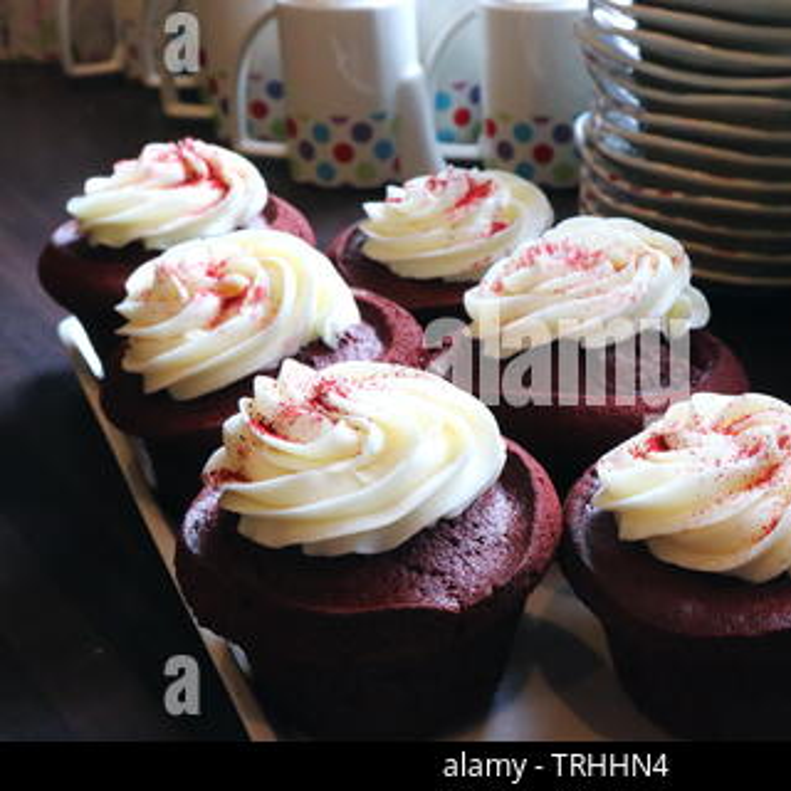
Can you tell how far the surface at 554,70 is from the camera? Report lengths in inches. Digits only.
25.8
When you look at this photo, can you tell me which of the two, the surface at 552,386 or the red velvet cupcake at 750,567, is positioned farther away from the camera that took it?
surface at 552,386
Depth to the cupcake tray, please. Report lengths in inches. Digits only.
17.5
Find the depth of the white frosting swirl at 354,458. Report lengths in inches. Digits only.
16.7
